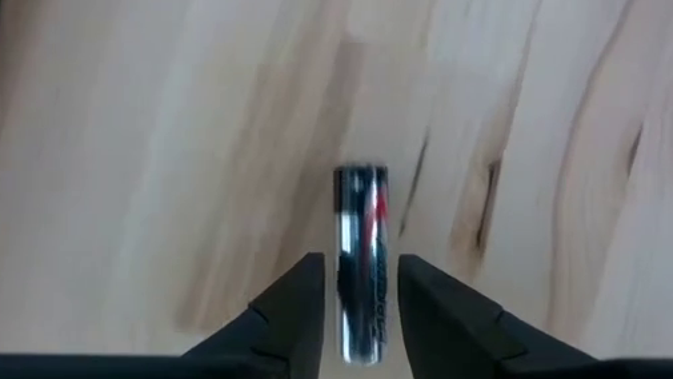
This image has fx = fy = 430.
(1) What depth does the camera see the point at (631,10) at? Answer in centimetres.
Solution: Approx. 12.3 centimetres
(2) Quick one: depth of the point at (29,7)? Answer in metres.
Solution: Approx. 0.119 metres
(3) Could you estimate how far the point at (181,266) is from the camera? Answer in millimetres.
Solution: Approx. 116 millimetres
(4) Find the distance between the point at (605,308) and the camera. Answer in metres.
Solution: Approx. 0.118 metres
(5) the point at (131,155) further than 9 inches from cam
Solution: No
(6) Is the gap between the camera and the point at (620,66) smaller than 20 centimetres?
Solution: Yes
